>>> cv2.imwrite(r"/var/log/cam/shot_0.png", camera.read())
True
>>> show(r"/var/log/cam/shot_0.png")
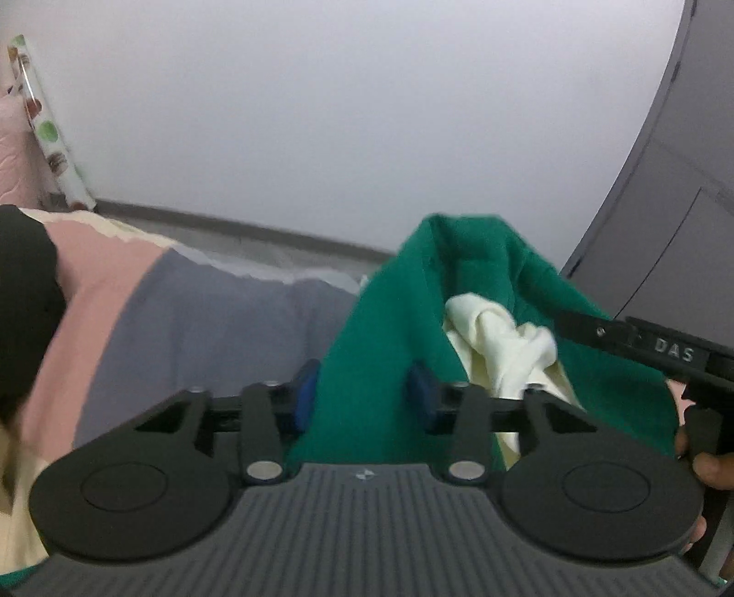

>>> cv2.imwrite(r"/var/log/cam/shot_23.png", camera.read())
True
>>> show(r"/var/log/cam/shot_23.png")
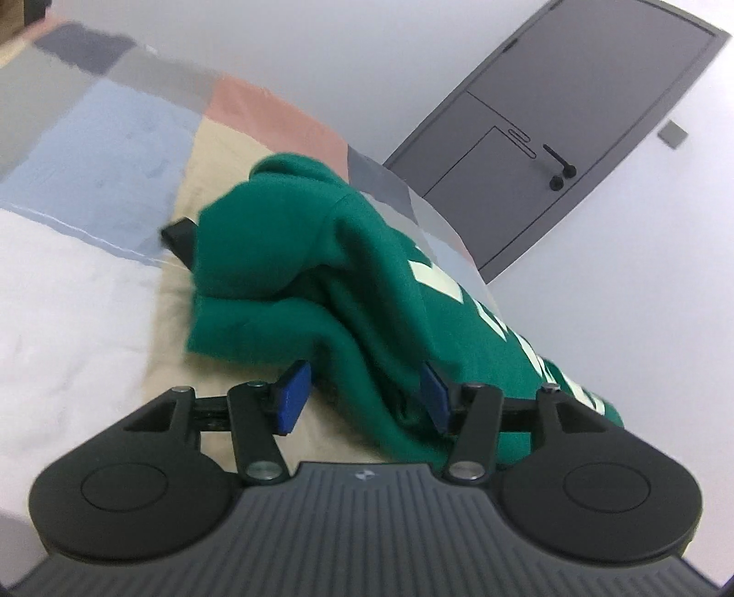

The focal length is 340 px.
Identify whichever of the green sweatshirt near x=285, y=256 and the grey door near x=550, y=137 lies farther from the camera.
grey door
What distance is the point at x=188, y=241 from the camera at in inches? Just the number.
10.0
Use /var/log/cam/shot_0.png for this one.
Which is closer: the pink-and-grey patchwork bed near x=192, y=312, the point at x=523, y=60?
pink-and-grey patchwork bed near x=192, y=312
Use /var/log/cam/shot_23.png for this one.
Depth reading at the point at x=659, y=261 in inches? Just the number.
30.2
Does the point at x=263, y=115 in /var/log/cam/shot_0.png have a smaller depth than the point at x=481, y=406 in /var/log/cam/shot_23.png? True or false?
False
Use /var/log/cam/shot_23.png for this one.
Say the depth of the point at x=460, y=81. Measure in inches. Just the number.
57.6
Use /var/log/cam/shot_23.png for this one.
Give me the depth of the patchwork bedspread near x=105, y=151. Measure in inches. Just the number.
9.5
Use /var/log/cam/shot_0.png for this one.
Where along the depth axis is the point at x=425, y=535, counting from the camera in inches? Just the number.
1.9
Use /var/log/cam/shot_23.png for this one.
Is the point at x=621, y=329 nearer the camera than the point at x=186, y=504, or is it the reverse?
point at x=186, y=504
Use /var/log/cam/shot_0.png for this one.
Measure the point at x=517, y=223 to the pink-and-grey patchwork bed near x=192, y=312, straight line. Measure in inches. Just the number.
51.7
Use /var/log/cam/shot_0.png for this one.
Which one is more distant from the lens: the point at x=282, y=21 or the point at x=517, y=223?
point at x=517, y=223
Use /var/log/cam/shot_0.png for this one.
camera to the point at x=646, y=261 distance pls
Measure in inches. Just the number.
41.0
